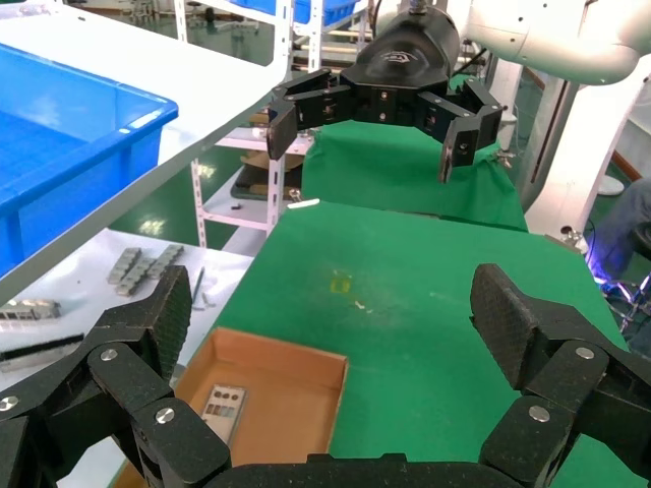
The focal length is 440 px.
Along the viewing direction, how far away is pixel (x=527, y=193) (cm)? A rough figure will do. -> The depth is 200 centimetres.
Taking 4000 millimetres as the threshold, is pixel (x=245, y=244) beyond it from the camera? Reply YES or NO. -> NO
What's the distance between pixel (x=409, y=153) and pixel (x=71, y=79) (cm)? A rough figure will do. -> approx 109 centimetres
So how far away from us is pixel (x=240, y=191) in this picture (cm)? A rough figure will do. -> About 192 centimetres.
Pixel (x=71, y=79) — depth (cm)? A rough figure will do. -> Somewhere near 43 centimetres.
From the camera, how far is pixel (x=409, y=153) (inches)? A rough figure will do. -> Maybe 54 inches.
